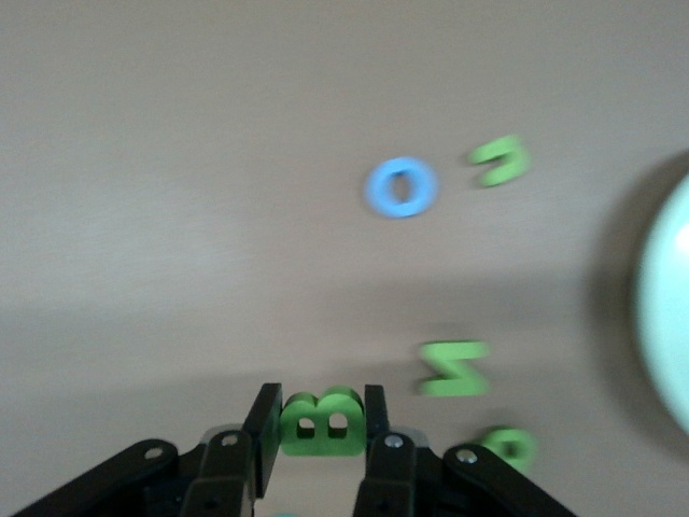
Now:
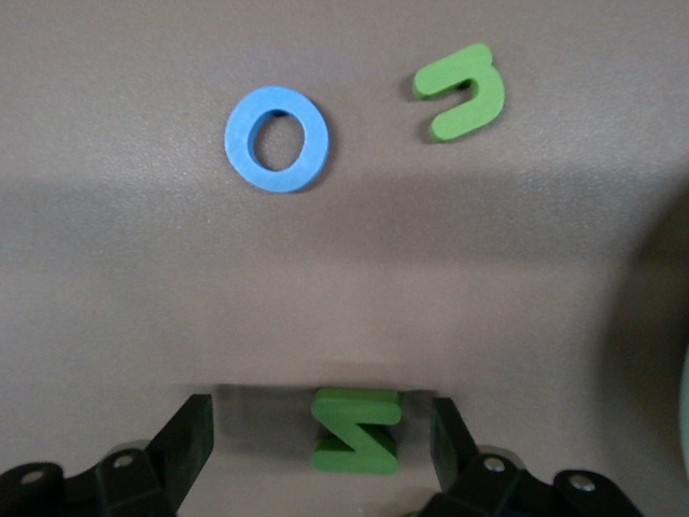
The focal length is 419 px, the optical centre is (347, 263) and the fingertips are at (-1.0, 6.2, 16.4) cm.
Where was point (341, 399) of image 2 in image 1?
[448, 344]
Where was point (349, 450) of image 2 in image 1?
[455, 378]
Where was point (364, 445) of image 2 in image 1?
[467, 372]
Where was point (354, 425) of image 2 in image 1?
[459, 359]
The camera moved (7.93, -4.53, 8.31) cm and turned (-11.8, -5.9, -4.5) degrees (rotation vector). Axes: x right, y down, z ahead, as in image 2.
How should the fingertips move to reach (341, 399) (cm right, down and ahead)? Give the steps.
Match in image 1: (448, 344)
Lens distortion: small
Without the rotation = (448, 344) rotated by (11.8, 5.9, 4.5) degrees = (489, 267)
Parallax in x = 489 - 341 = 148 px
Pixels from centre = 489 - 347 = 142 px
Depth = (focal length · move right - pixels from centre · move ahead) / parallax = (419 · 7.93 - 142 · 8.31) / 148 = (3322.67 - 1180.02) / 148 = 2142.65 / 148 = 14.5 cm
Right of the camera = (x - centre x) · depth / focal length = (341 - 347) · 14.5 / 419 = -0.2 cm
Down from the camera = (y - centre y) · depth / focal length = (399 - 263) · 14.5 / 419 = 4.7 cm
Offset = (right, down, depth) - fingertips = (-0.2, 4.7, 14.5) - (-1.0, 6.2, 16.4) = (0.8, -1.5, -1.9) cm
Would the fingertips close on that exact spot? maybe
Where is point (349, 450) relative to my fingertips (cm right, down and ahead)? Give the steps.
Match in image 1: (455, 378)
Lens distortion: small
Without the rotation = (455, 378) rotated by (11.8, 5.9, 4.5) degrees = (492, 301)
Parallax in y = 301 - 450 = -149 px
Pixels from centre = 301 - 263 = 38 px
Depth = (focal length · move down - pixels from centre · move ahead) / parallax = (419 · (-4.53) - 38 · 8.31) / (-149) = (-1898.07 - 315.78) / (-149) = -2213.85 / (-149) = 14.9 cm
Right of the camera = (x - centre x) · depth / focal length = (349 - 347) · 14.9 / 419 = 0.1 cm
Down from the camera = (y - centre y) · depth / focal length = (450 - 263) · 14.9 / 419 = 6.6 cm
Offset = (right, down, depth) - fingertips = (0.1, 6.6, 14.9) - (-1.0, 6.2, 16.4) = (1.1, 0.4, -1.5) cm
Would the fingertips close on that exact spot? yes
